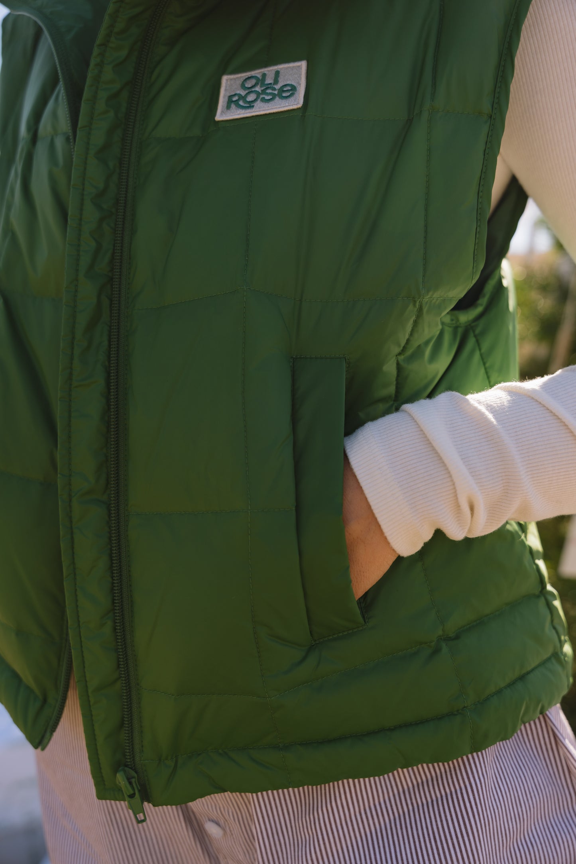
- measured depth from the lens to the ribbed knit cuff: 62 centimetres
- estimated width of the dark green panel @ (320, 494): 3 centimetres
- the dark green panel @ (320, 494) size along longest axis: 17 centimetres
